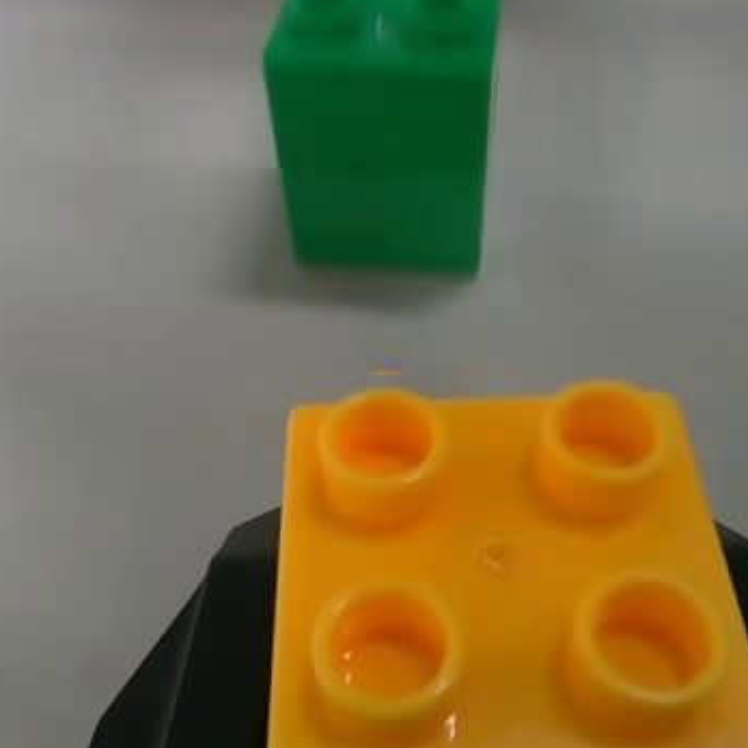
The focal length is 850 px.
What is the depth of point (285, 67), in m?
0.117
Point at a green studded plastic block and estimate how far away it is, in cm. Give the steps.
Location: (380, 46)
Endpoints: (269, 105), (491, 117)
Apparent span = sqrt((491 - 269)^2 + (117 - 105)^2) = 222 px
Real span ≈ 3.2 cm
Distance = focal length * real span / apparent span = 850 * 3.2 / 222 = 12.3 cm
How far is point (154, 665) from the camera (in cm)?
7.0
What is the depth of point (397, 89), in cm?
11.8
